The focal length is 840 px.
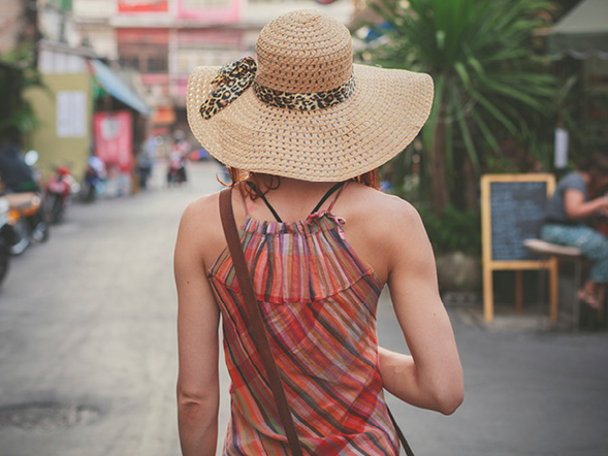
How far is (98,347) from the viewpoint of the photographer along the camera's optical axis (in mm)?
6648

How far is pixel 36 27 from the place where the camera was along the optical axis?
78.7ft

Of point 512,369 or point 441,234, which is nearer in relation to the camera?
point 512,369

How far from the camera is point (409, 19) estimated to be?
28.4 feet

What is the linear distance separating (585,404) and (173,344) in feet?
10.4

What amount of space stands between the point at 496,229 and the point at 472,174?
1.56 m

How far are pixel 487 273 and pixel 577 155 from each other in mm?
2033

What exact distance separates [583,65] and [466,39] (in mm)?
3704

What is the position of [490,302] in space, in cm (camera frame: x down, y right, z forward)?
(69, 172, 782)

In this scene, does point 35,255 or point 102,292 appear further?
point 35,255

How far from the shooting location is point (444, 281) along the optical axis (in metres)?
8.72

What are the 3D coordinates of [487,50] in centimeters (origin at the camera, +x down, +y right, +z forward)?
(-184, 190, 876)

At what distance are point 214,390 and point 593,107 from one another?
10516mm

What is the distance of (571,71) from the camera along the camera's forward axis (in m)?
11.2

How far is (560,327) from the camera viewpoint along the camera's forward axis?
747cm

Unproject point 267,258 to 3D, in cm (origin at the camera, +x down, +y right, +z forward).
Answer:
(6, -7, 164)

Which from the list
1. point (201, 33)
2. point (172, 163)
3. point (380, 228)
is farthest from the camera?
point (201, 33)

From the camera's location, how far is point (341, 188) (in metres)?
1.70

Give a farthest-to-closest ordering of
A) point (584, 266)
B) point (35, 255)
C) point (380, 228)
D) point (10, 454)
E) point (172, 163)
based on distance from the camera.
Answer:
point (172, 163) > point (35, 255) > point (584, 266) > point (10, 454) > point (380, 228)

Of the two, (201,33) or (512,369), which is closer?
(512,369)

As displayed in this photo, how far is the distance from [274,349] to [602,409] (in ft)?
13.0

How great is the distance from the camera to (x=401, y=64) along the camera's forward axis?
859 cm

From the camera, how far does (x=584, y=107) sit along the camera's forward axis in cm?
924
